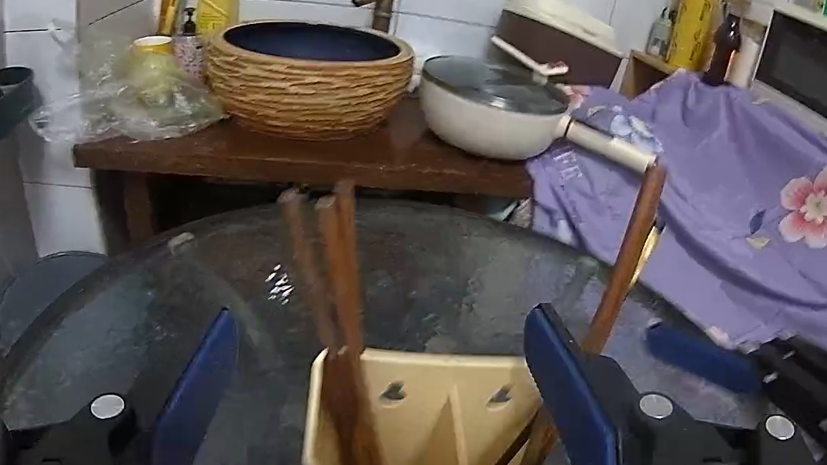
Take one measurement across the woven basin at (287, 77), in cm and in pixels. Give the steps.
Physical size ~ 34.2 cm
Edges: (207, 70), (405, 91)
Size in the image = sqrt((405 - 207)**2 + (91 - 70)**2) = 199 px
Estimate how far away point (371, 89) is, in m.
0.753
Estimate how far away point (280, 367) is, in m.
0.386
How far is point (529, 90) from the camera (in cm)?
81.0
